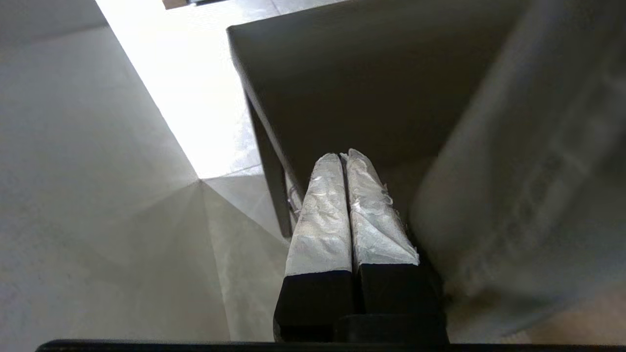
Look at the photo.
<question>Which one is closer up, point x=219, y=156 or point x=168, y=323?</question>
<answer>Point x=168, y=323.</answer>
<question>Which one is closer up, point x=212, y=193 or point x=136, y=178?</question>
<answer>Point x=136, y=178.</answer>
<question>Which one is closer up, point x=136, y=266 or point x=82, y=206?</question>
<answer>Point x=82, y=206.</answer>
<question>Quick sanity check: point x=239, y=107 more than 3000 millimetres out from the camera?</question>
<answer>Nope.</answer>
